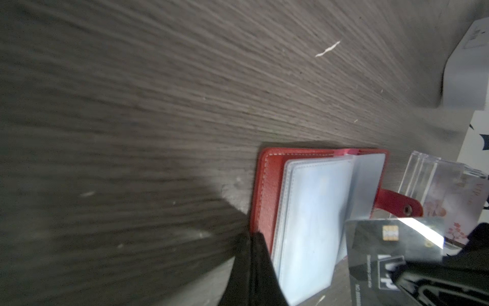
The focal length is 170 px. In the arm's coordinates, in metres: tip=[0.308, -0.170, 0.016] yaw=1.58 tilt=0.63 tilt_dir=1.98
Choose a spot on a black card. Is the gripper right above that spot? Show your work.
Black card: at (384, 242)
Where the gripper would land: (246, 246)
Gap right in the image ~ 0.083 m
Gap up in the image ~ -0.012 m (as if seen from straight overhead; perspective puts the point's pixel above the landing spot)
Image right, in the arm's axes = (cos(yaw), sin(yaw)) = (cos(1.58), sin(1.58)) = (-0.009, 1.000)
Image up, in the arm's axes = (-sin(yaw), cos(yaw)) = (-1.000, -0.009)
Move = gap right * image right + gap up * image up = 0.083 * (-0.009, 1.000) + (-0.012) * (-1.000, -0.009) = (0.011, 0.083) m
Goal = tip + move = (0.308, -0.170) + (0.011, 0.083) = (0.319, -0.087) m
Length of the move = sqrt(0.011**2 + 0.083**2) = 0.084 m
Lined up (within 0.02 m)? 0.084 >= 0.02, so no
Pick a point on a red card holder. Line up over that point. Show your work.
Red card holder: at (403, 206)
Where the gripper would land: (246, 246)
Gap right in the image ~ 0.140 m
Gap up in the image ~ -0.009 m (as if seen from straight overhead; perspective puts the point's pixel above the landing spot)
Image right, in the arm's axes = (cos(yaw), sin(yaw)) = (cos(1.58), sin(1.58)) = (-0.009, 1.000)
Image up, in the arm's axes = (-sin(yaw), cos(yaw)) = (-1.000, -0.009)
Move = gap right * image right + gap up * image up = 0.140 * (-0.009, 1.000) + (-0.009) * (-1.000, -0.009) = (0.008, 0.140) m
Goal = tip + move = (0.308, -0.170) + (0.008, 0.140) = (0.316, -0.030) m
Length of the move = sqrt(0.008**2 + 0.140**2) = 0.140 m
Lined up to begin with (within 0.02 m)? 0.140 >= 0.02, so no
